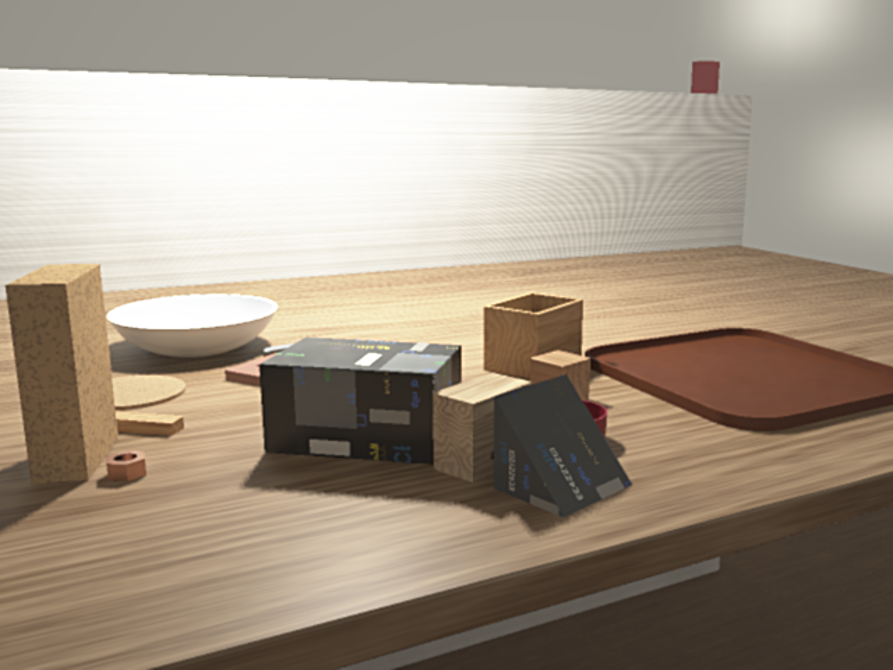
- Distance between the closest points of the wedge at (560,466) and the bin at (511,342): 21.5cm
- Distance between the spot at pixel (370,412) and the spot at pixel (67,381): 21.1cm
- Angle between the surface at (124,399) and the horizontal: 1 deg
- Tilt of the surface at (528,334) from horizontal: 90 deg
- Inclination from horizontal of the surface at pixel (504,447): 90 deg
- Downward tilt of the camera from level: 14 deg
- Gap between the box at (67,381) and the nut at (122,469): 1.0cm
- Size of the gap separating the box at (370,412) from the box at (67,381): 11.9cm
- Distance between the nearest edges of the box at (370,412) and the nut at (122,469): 8.6cm
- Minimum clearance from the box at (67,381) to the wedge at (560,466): 29.3cm
